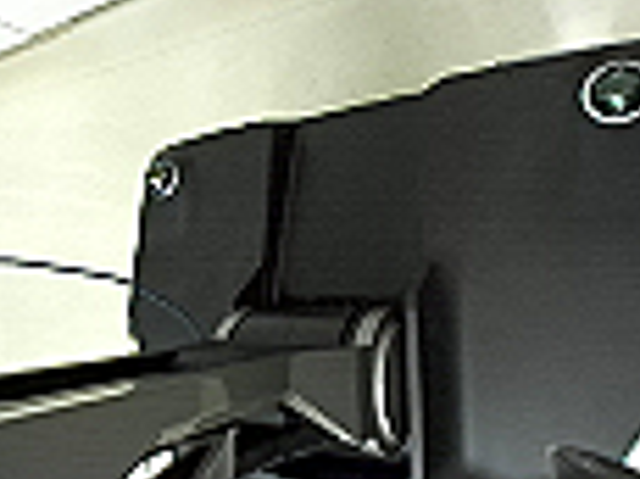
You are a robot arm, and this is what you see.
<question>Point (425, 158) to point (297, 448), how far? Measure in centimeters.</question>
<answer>Around 28.9cm.</answer>
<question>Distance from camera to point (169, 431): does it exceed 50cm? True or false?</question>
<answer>False.</answer>
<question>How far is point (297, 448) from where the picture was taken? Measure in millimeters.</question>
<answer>Around 404mm.</answer>
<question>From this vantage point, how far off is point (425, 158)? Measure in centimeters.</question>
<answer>Around 49.1cm.</answer>
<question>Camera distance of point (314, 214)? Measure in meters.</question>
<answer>Around 0.606m.</answer>
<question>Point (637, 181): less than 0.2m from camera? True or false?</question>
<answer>False.</answer>
